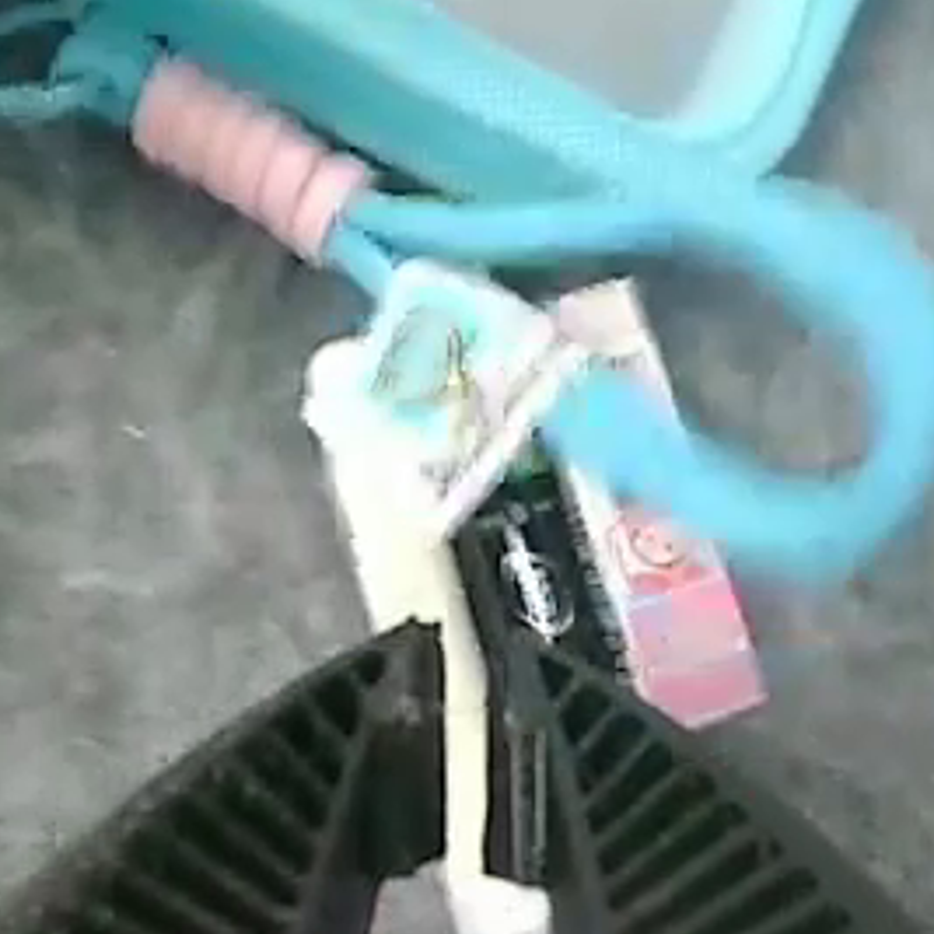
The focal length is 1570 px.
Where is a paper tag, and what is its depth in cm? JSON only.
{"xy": [456, 372], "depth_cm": 20.9}
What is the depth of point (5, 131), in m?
0.22
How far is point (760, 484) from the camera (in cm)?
21.9
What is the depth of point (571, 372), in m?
0.21
